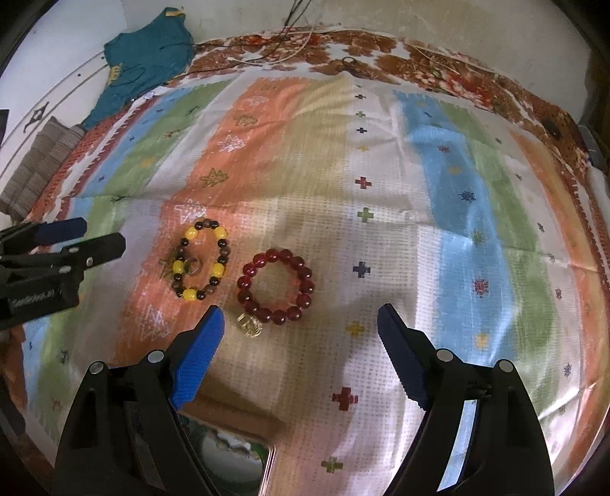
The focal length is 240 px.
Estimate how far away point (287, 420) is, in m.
0.151
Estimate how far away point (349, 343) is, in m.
0.177
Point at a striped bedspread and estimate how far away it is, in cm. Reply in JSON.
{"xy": [438, 228], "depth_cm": 21.6}
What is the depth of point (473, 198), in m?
0.243
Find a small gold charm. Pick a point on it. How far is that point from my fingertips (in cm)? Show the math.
Where the fingertips would meet: pixel (306, 314), depth: about 12.9 cm
Small gold charm: pixel (250, 324), depth: about 19.3 cm
Forward = object depth - fingertip depth = 19.3 - 12.9 = 6.4 cm
Right of the fingertips: about -4.8 cm
Down from the fingertips: about 2.9 cm
Distance = sqrt(forward^2 + right^2 + down^2) = sqrt(6.4^2 + (-4.8)^2 + 2.9^2) = 8.5 cm
